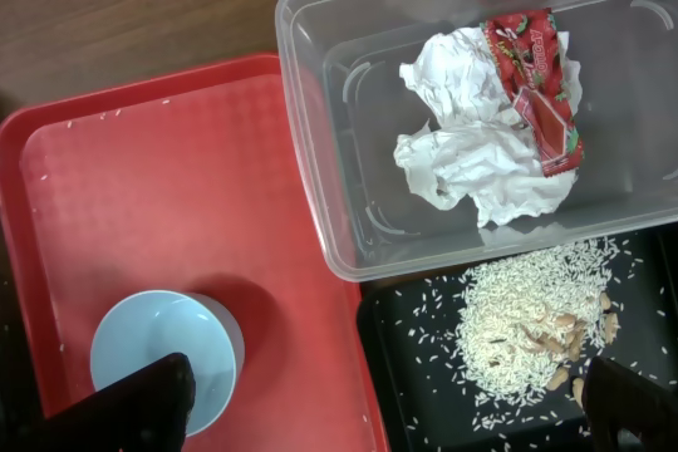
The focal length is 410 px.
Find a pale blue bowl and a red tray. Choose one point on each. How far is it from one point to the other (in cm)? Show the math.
Pale blue bowl: pixel (163, 322), depth ≈ 36.0 cm
Red tray: pixel (150, 193), depth ≈ 35.9 cm
Offset in the image plane ≈ 11.5 cm
Depth offset = 36.0 - 35.9 = 0.1 cm
Straight-line distance = √(offset in the image plane² + depth offset²) = √(11.5² + 0.1²) = 11.5 cm
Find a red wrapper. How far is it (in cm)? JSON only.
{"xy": [521, 33], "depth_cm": 31.4}
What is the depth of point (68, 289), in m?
0.367
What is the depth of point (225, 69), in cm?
34.3
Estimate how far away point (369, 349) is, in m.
0.342
